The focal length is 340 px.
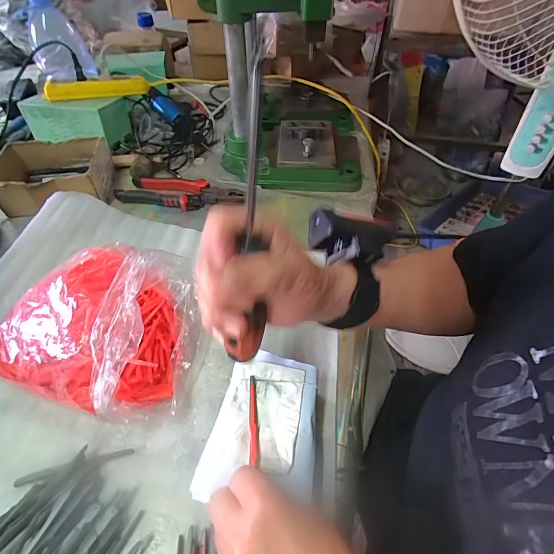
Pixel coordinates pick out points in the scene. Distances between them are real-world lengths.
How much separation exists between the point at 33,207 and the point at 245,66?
408 millimetres

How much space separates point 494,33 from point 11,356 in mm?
611

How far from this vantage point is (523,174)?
621 mm

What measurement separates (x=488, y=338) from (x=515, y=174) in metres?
0.529

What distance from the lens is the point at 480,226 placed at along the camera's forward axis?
2.603 feet

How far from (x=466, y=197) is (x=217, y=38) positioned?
3.385 feet

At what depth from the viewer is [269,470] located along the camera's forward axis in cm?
28.6

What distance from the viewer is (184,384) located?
1.200ft

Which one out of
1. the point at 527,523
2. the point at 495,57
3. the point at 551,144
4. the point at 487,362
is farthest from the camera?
the point at 551,144

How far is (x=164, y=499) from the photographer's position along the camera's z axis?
1.015 feet

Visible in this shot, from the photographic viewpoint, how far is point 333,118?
28.20 inches

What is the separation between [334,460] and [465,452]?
133 millimetres

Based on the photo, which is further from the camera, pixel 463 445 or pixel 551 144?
pixel 551 144

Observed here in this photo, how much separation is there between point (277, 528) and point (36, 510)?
22.6cm

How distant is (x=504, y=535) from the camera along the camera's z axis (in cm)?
18.9

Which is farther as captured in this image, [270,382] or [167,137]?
[167,137]

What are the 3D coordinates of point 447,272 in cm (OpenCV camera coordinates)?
(14.9, -0.5, 30.4)

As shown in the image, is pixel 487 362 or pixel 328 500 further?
pixel 328 500

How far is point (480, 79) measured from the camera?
1.319 metres

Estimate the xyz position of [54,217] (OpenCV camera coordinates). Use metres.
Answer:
(-0.314, -0.085, 0.474)

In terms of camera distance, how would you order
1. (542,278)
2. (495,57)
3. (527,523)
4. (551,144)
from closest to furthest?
(527,523) → (542,278) → (495,57) → (551,144)

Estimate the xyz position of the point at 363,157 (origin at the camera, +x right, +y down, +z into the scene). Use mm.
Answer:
(193, -268, 755)

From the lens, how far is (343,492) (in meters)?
0.316
